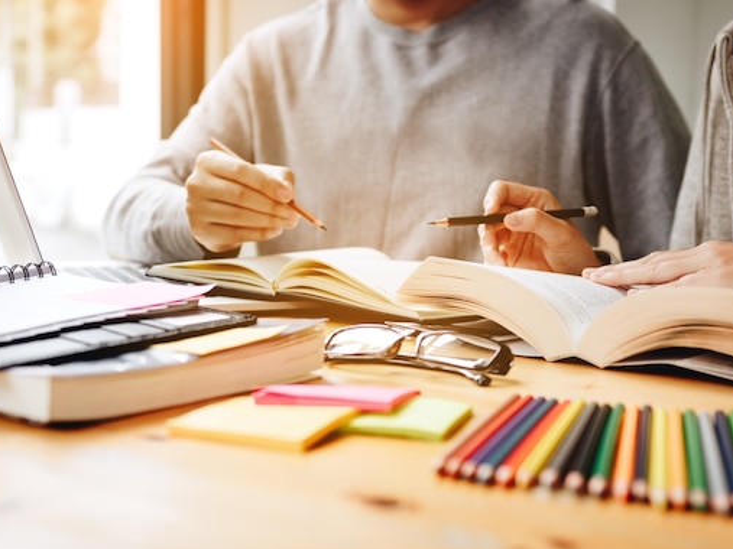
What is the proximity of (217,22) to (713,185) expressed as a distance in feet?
4.63

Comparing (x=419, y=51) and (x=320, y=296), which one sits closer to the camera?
(x=320, y=296)

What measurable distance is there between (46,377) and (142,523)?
0.49 ft

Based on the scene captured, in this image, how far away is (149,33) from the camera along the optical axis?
2246mm

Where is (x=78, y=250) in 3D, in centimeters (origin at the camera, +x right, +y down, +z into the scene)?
(-77, -6, 228)

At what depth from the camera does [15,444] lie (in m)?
0.49

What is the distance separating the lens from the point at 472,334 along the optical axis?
2.64ft

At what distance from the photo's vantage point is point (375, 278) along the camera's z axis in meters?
0.89

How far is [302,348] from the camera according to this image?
2.11 feet

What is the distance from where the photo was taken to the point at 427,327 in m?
0.82

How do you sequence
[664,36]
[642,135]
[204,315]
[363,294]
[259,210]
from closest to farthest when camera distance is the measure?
[204,315]
[363,294]
[259,210]
[642,135]
[664,36]

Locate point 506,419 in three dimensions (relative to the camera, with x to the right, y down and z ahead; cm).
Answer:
(8, 9, 50)

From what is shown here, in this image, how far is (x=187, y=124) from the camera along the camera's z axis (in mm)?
1715

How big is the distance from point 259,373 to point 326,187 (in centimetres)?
108

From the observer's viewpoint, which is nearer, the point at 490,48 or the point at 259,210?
the point at 259,210

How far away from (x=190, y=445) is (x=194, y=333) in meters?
0.15

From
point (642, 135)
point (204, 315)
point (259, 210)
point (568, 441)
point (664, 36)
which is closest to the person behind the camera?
point (568, 441)

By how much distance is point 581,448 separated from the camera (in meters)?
0.45

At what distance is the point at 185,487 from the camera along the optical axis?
433mm

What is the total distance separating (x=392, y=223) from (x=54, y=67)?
1.01 m

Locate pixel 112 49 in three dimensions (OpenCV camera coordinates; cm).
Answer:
(-67, -59, 225)

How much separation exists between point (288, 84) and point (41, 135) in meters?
0.77

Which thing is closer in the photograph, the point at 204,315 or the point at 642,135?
the point at 204,315
